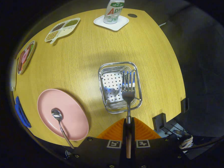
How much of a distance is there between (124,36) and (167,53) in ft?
0.716

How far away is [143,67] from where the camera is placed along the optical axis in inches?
10.63

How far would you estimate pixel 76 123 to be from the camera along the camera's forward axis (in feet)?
0.727

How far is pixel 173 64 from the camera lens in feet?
0.954

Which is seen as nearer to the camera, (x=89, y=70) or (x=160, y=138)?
(x=160, y=138)

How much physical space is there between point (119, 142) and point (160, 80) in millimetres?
292

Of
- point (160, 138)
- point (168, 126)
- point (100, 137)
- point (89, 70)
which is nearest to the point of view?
point (160, 138)

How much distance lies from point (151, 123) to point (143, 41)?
39.1 centimetres

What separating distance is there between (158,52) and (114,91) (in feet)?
0.856

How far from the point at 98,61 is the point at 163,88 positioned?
0.265 m

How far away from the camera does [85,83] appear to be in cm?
24.5

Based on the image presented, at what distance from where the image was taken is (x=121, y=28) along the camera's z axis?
27.5cm

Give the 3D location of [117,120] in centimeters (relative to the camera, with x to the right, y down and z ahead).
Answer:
(1.5, 13.6, 24.6)

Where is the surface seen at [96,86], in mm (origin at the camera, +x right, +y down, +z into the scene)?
(-49, 10, 248)

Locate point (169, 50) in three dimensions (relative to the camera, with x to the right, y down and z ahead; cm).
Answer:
(27.2, -20.3, 29.7)

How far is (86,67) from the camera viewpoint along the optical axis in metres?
0.249

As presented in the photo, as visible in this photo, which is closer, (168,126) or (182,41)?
(182,41)

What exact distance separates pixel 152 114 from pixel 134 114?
0.079 metres

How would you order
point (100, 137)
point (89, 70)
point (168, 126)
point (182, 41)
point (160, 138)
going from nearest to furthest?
1. point (160, 138)
2. point (100, 137)
3. point (89, 70)
4. point (182, 41)
5. point (168, 126)

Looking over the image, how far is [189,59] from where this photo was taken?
0.357 m

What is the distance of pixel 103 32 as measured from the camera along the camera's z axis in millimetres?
264

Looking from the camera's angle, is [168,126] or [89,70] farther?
[168,126]

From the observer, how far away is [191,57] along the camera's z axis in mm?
336
